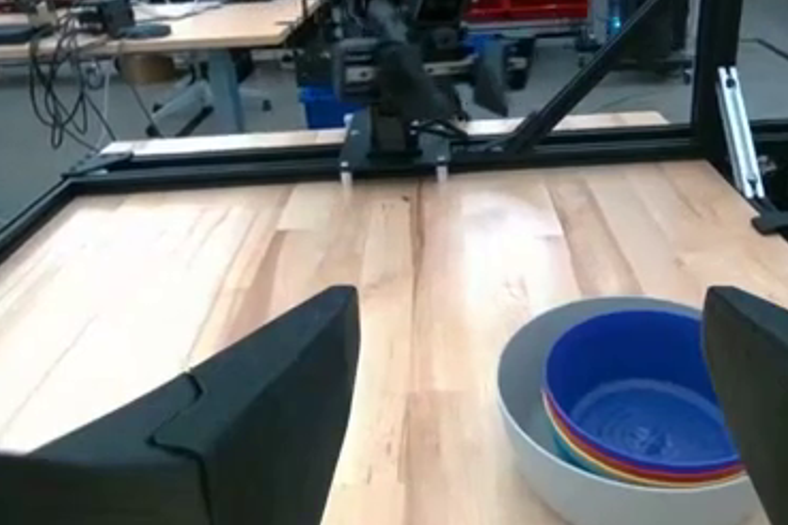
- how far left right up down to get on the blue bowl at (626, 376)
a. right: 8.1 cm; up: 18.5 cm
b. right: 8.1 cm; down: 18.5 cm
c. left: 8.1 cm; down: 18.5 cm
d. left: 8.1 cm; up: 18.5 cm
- b
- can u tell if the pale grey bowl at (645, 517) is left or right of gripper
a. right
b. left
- a
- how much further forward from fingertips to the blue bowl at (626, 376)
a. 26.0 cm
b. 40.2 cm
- a
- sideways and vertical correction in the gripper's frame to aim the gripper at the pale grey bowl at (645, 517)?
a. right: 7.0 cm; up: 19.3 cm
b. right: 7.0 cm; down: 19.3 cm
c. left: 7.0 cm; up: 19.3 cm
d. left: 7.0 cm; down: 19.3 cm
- b
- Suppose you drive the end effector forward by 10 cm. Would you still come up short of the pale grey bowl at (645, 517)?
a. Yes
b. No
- a
